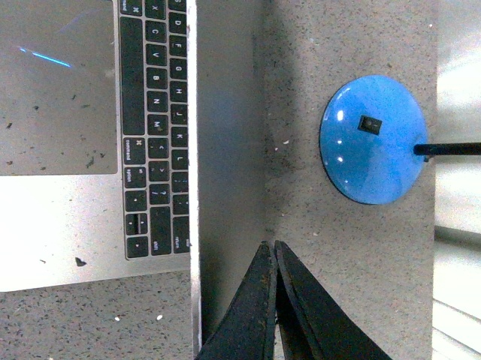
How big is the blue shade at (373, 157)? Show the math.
True span ≈ 13.8 cm
Edge pixels: (373, 75), (373, 203)
Span in the image = 203 - 75 = 128 px
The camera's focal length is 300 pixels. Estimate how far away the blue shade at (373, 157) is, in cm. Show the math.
Depth = focal length × true span / span in the image = 300 × 13.8 / 128 = 32.3 cm
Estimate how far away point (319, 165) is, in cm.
31.0
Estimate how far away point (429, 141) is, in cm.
36.3
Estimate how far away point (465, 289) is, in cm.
33.7
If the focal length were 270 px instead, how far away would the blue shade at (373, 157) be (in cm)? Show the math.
Depth = focal length × true span / span in the image = 270 × 13.8 / 128 = 29.1 cm
